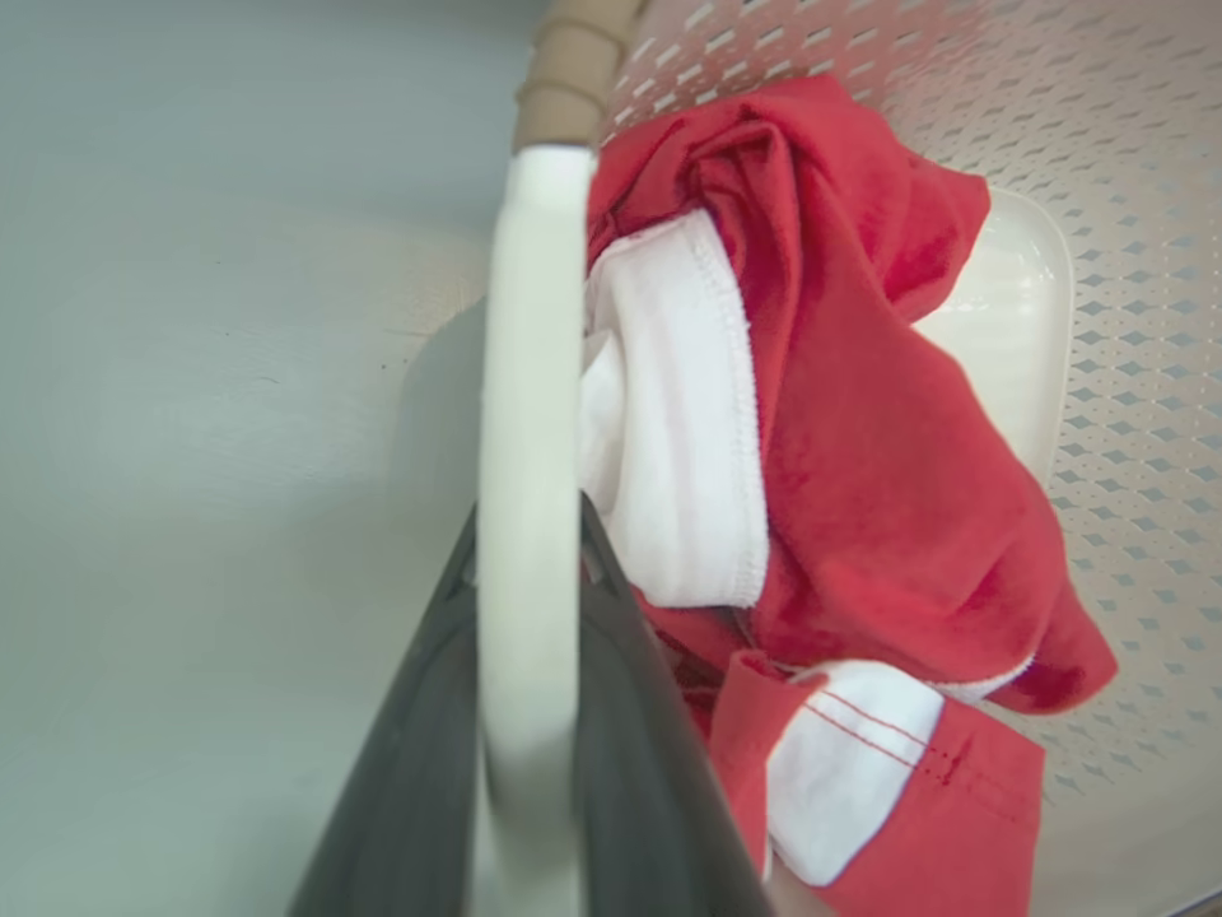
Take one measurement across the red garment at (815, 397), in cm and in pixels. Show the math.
Physical span ~ 13.2 cm
Opposite edges: (734, 97), (887, 662)
Apparent span = sqrt((887 - 734)**2 + (662 - 97)**2) = 585 px
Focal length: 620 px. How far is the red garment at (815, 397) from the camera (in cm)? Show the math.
Distance from the camera = focal length * physical span / apparent span = 620 * 13.2 / 585 = 14.0 cm
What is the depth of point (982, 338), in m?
0.267
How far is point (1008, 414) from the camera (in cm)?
26.5
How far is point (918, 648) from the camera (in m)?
0.135
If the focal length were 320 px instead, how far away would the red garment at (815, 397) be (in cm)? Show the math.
Distance from the camera = focal length * physical span / apparent span = 320 * 13.2 / 585 = 7.2 cm
